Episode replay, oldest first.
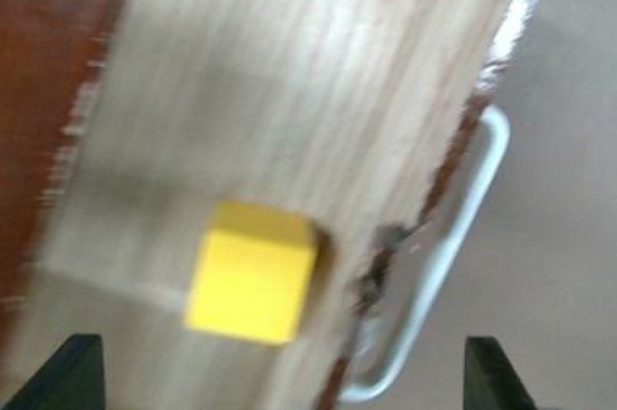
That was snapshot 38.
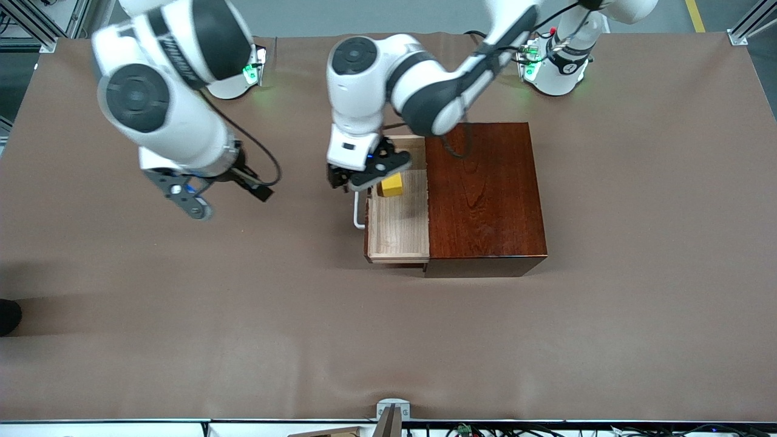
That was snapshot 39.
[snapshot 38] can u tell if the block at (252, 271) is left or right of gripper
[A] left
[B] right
[A] left
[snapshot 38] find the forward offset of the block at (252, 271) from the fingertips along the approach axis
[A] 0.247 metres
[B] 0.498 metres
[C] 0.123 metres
[C] 0.123 metres
